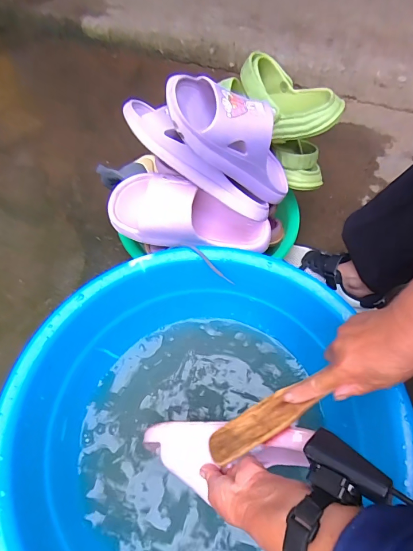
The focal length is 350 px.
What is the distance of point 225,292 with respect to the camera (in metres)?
0.54

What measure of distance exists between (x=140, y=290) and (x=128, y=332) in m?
0.08

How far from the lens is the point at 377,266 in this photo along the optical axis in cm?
51.0

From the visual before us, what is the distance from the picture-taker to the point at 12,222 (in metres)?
0.75

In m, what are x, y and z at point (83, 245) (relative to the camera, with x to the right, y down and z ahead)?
(-0.250, -0.061, 0.715)

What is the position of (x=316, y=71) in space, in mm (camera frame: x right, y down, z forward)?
(300, -554, 955)

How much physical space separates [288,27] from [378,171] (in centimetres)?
50.7

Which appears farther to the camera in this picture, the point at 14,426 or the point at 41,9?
the point at 41,9

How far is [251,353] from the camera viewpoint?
551 millimetres

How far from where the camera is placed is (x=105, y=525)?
0.43 meters

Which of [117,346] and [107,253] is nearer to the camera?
[117,346]

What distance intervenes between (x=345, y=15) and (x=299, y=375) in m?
1.07

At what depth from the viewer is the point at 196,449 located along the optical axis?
42.0 cm

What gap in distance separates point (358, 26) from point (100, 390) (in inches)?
46.49

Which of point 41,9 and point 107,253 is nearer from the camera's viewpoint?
point 107,253

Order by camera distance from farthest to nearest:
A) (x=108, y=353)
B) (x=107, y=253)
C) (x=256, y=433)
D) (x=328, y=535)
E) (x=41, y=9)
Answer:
(x=41, y=9) → (x=107, y=253) → (x=108, y=353) → (x=256, y=433) → (x=328, y=535)

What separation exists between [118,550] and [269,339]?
13.58 inches

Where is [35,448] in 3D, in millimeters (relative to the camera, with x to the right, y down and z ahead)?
(-200, 204, 407)

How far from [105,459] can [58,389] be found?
0.390 ft

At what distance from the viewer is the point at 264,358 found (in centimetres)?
54.7

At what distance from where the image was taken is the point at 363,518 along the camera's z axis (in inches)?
9.37

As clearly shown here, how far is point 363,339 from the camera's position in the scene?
31.1cm

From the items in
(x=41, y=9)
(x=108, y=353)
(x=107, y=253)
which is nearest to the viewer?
(x=108, y=353)
